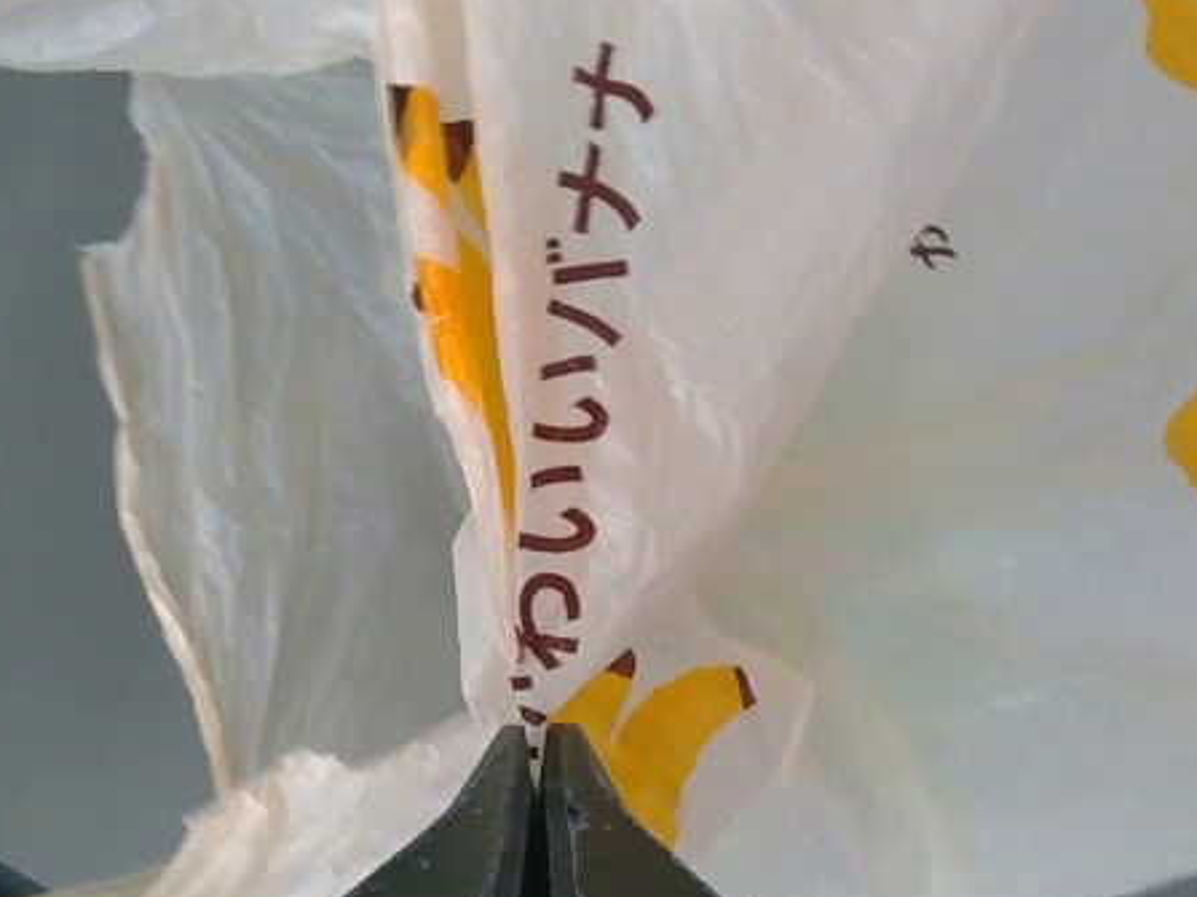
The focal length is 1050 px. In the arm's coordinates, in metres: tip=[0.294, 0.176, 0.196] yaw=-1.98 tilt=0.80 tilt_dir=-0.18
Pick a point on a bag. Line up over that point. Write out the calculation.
Bag: at (577, 360)
Going straight down, the gripper lands at: (682, 609)
Offset right in the picture: about 0.001 m
Offset up in the picture: about 0.055 m
Picture right, in the arm's axes = (cos(yaw), sin(yaw)) = (cos(-1.98), sin(-1.98)) = (-0.398, -0.917)
Picture up, in the arm's axes = (-sin(yaw), cos(yaw)) = (0.917, -0.398)
Move = offset right * picture right + offset up * picture up = 0.001 * (-0.398, -0.917) + 0.055 * (0.917, -0.398) = (0.050, -0.023) m
Goal = tip + move = (0.294, 0.176) + (0.050, -0.023) = (0.344, 0.153) m
Distance to move = sqrt(0.050^2 + (-0.023)^2) = 0.055 m
Lined up to begin with (within 0.02 m)? 0.055 >= 0.02, so no
